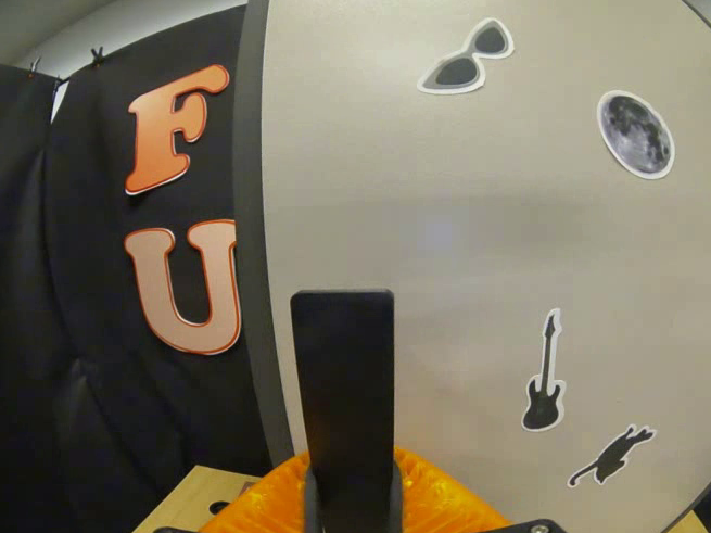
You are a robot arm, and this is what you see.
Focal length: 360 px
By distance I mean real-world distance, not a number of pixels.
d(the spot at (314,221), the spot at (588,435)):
0.176 meters.
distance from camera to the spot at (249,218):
0.138 meters.
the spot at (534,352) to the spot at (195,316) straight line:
0.464 meters.
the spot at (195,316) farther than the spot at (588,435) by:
0.345 meters.
